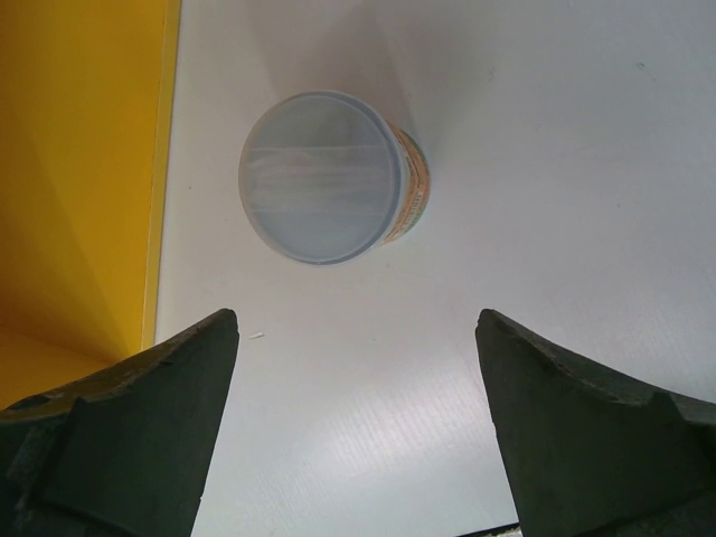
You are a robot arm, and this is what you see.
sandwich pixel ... no sandwich in this image
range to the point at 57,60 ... 311 mm
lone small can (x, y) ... 326,180
